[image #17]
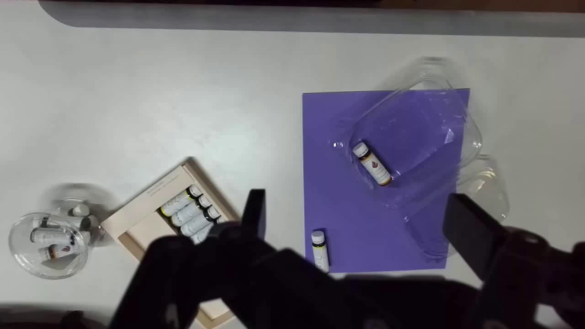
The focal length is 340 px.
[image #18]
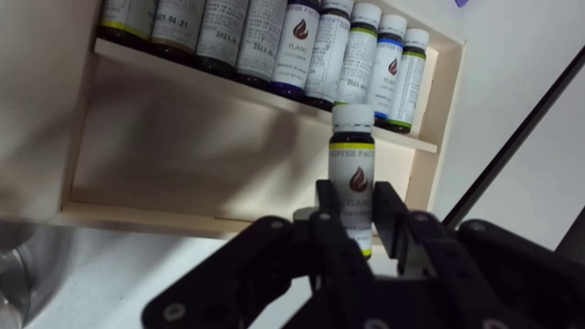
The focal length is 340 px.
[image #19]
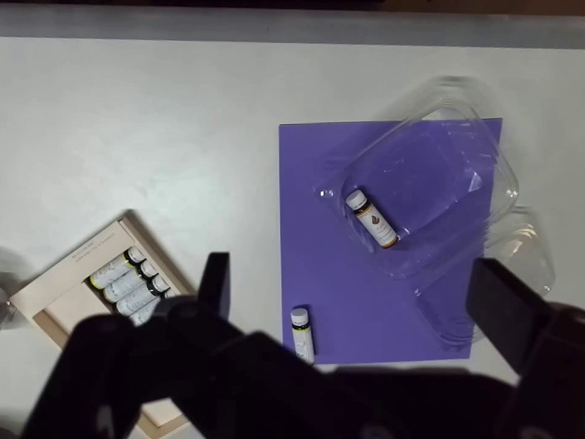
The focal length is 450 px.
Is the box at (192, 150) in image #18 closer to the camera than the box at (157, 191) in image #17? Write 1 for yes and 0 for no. 1
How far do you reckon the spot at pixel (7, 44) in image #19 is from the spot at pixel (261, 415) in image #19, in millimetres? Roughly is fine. 535 millimetres
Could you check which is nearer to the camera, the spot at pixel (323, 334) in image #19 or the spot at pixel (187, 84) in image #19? The spot at pixel (187, 84) in image #19
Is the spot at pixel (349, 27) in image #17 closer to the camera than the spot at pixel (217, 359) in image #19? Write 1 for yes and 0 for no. 0
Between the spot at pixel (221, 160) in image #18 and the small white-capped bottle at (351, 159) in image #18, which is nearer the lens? The small white-capped bottle at (351, 159) in image #18
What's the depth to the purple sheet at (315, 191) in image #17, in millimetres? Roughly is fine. 571 millimetres
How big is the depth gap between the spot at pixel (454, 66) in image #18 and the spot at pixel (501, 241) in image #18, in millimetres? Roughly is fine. 158 millimetres
